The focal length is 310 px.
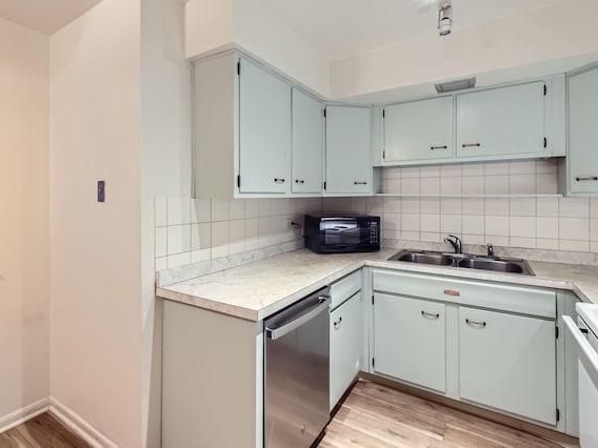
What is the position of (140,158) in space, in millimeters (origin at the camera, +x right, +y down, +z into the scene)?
(-757, -315, 1513)

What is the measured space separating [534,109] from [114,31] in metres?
2.48

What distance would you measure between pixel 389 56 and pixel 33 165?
240 centimetres

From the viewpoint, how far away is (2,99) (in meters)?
1.84

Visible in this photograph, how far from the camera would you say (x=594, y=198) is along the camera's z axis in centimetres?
201

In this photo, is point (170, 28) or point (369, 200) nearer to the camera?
point (170, 28)

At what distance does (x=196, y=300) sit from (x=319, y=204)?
6.17ft

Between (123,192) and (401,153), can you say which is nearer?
(123,192)

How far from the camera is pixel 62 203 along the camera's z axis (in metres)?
1.95

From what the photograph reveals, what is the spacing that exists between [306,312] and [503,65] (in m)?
1.81

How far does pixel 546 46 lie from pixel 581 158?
67 cm

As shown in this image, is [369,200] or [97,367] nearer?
[97,367]

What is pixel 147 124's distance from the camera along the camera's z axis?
60.3 inches

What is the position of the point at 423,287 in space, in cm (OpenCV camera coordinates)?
(83, 42, 201)

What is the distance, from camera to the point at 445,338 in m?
1.95

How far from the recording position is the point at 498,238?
2.31 m

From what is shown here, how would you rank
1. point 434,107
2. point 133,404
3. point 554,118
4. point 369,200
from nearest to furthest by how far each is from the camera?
point 133,404
point 554,118
point 434,107
point 369,200

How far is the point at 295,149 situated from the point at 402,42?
101 centimetres

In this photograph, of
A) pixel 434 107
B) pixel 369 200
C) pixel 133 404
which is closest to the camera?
pixel 133 404

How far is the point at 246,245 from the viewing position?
2.15m

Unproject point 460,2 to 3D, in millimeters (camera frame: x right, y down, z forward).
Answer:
(877, -1198, 1642)

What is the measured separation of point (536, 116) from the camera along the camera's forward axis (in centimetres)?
192

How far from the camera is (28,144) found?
1.95 m
